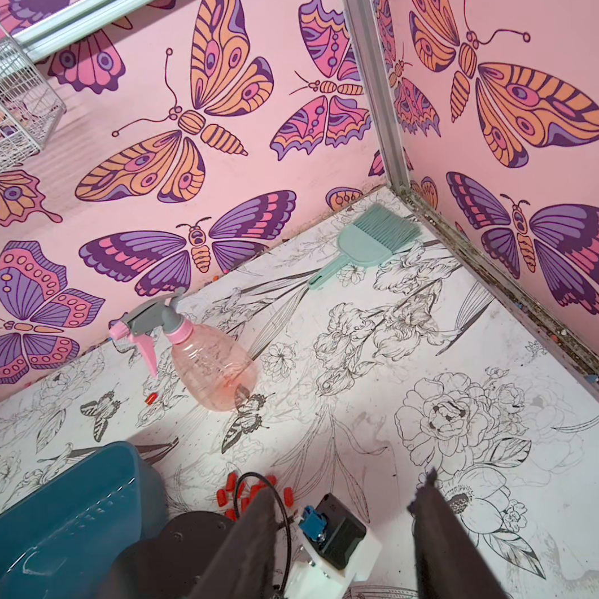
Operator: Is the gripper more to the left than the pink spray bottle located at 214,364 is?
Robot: No.
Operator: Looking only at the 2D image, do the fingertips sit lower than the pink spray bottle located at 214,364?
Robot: Yes.
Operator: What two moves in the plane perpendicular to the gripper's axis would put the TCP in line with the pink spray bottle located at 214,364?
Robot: 16.6 cm to the left, 19.6 cm down.
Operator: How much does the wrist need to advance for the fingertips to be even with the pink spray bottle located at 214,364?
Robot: 32.1 cm.
